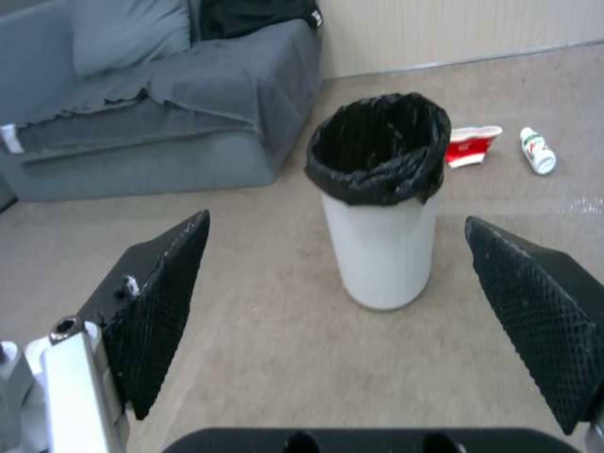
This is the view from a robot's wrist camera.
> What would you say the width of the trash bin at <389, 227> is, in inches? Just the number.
7.9
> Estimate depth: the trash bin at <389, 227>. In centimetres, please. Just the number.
51.5
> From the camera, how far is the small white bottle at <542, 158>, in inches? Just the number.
29.8
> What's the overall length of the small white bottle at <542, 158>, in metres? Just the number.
0.126
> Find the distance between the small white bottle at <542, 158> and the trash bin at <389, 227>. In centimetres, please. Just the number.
52.7
